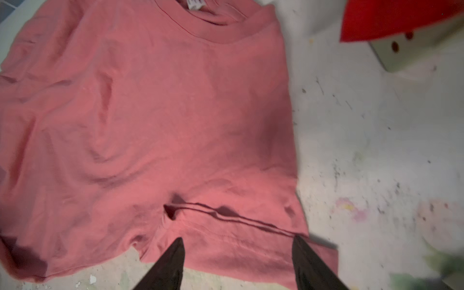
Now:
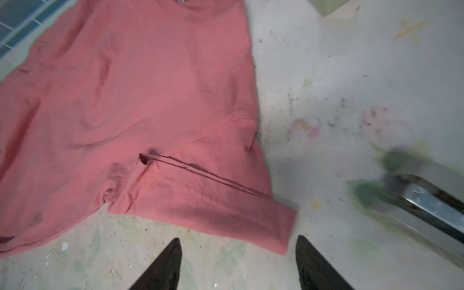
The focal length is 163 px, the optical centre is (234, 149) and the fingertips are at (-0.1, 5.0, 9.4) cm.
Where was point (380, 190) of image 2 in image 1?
[425, 288]
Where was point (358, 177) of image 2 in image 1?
[404, 271]
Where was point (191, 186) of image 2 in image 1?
[224, 235]
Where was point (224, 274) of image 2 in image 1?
out of view
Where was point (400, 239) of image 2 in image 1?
out of view
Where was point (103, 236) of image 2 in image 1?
[131, 277]
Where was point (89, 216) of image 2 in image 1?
[115, 256]
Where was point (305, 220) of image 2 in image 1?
out of view
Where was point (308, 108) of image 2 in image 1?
[356, 187]
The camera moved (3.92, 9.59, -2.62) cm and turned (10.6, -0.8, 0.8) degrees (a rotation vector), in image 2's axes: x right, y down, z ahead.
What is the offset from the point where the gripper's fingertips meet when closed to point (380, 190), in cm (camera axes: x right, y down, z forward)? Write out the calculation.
Same point in image 1: (425, 288)
Lens distortion: small
Corrected for the turn = (425, 288) rotated by (-10.6, 0.8, -0.8) degrees = (475, 351)
Disparity in y = 351 − 190 = 161 px
Pixels from centre = 351 − 149 = 202 px
Depth = (focal length × move down − pixels from centre × move ahead) ÷ disparity = (163 × 9.59 − 202 × (-2.62)) ÷ 161 = (1563.17 − (-529.24)) ÷ 161 = 2092.41 ÷ 161 = 13.0 cm
Right of the camera ≈ 11.6 cm
Down from the camera ≈ 3.0 cm
From the fingertips = (right, down, depth) − fingertips = (11.6, 3.0, 13.0) − (-0.1, 5.0, 9.4) = (11.7, -2.0, 3.6) cm
Would the fingertips close on that exact spot? no
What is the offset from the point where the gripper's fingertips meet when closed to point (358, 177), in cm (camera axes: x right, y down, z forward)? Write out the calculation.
Same point in image 1: (404, 271)
Lens distortion: small
Corrected for the turn = (404, 271) rotated by (-10.6, 0.8, -0.8) degrees = (443, 326)
Disparity in y = 326 − 177 = 149 px
Pixels from centre = 326 − 149 = 177 px
Depth = (focal length × move down − pixels from centre × move ahead) ÷ disparity = (163 × 9.59 − 177 × (-2.62)) ÷ 149 = (1563.17 − (-463.74)) ÷ 149 = 2026.91 ÷ 149 = 13.6 cm
Right of the camera = (x − centre x) × depth ÷ focal length = (358 − 234) × 13.6 ÷ 163 = 10.3 cm
Down from the camera = (y − centre y) × depth ÷ focal length = (177 − 149) × 13.6 ÷ 163 = 2.3 cm
From the fingertips = (right, down, depth) − fingertips = (10.3, 2.3, 13.6) − (-0.1, 5.0, 9.4) = (10.4, -2.7, 4.2) cm
Would the fingertips close on that exact spot? no
